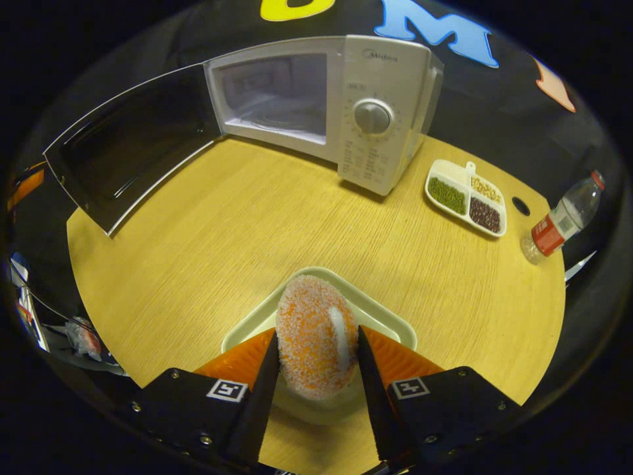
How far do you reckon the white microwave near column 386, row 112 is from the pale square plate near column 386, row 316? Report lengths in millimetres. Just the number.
220
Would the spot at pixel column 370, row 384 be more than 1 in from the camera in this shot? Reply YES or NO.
YES
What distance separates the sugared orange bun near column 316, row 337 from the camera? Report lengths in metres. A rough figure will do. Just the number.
0.11
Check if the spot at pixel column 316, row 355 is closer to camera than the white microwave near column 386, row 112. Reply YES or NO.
YES
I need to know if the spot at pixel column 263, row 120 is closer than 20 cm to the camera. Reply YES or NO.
NO
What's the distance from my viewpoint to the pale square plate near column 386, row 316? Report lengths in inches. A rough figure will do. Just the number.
7
